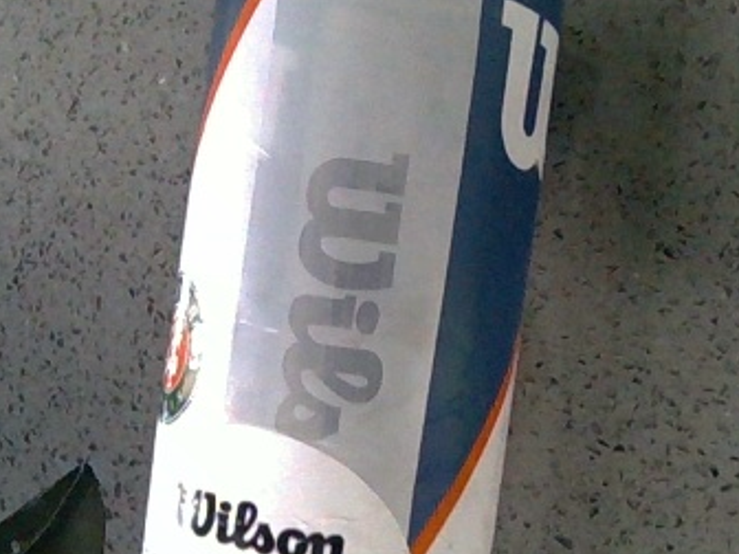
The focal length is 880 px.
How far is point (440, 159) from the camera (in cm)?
15.8
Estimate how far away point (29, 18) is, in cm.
27.6
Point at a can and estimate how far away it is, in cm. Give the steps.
Location: (370, 163)
Edges: (174, 326), (513, 370)
Size in the image = √((513 − 174)² + (370 − 326)²) = 342 px
True size ≈ 6.6 cm
Distance = focal length × true size / size in the image = 880 × 6.6 / 342 = 17.0 cm
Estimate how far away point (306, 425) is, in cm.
15.5
